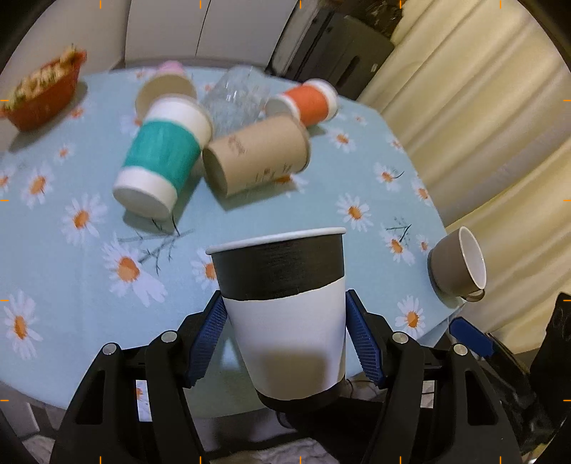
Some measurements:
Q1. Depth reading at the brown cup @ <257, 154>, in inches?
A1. 7 inches, roughly.

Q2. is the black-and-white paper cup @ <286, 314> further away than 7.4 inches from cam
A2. no

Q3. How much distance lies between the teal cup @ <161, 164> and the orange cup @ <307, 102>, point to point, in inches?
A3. Approximately 8 inches.

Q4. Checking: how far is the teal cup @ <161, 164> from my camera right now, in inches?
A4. I'd say 5 inches.

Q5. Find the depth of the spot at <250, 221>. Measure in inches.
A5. Estimated at 8 inches.

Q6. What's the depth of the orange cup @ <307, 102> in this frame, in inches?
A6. Its depth is about 10 inches.

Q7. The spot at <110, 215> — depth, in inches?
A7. Around 6 inches.

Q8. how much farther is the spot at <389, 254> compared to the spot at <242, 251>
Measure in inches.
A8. 7 inches, approximately.

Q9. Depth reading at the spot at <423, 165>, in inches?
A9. That's 32 inches.

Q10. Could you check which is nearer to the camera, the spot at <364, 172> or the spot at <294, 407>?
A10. The spot at <294, 407>.

